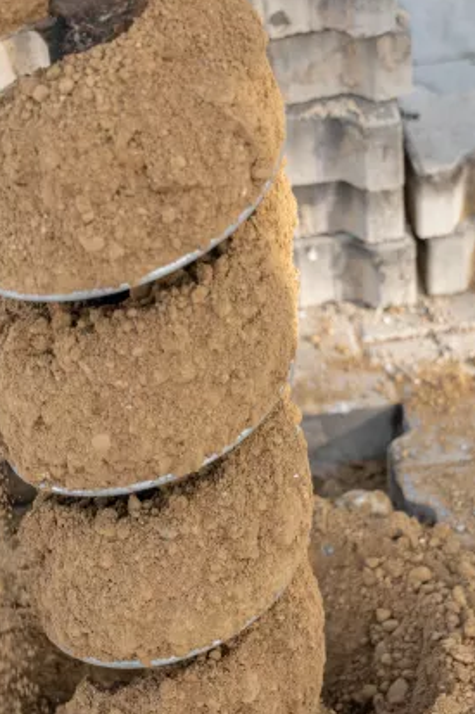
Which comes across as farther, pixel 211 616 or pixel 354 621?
pixel 354 621

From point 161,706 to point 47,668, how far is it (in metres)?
0.70

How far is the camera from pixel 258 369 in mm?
2476

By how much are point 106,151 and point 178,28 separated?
0.75ft

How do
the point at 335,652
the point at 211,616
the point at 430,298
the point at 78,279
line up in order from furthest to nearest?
the point at 430,298
the point at 335,652
the point at 211,616
the point at 78,279

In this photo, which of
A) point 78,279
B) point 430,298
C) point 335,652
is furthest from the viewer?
point 430,298

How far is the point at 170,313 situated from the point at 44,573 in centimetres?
66

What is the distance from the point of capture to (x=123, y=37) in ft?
7.12

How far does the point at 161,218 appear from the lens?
86.9 inches

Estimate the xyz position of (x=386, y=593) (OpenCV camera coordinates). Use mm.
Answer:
(369, 588, 3643)

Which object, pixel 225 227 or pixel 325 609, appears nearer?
pixel 225 227

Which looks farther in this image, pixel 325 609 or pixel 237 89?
pixel 325 609

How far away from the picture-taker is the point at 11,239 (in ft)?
7.35

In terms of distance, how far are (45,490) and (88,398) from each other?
0.86 feet

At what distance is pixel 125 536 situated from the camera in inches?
102

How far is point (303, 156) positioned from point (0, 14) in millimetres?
2062

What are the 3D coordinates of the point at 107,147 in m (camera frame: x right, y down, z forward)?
(-0.19, -0.31, 2.15)

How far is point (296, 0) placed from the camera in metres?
3.84

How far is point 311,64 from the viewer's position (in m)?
3.98

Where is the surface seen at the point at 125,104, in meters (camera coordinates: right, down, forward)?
(-0.17, -0.37, 2.15)

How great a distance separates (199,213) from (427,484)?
190 centimetres

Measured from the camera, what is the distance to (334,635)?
3.62 meters

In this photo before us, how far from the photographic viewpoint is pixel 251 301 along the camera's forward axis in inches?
95.9
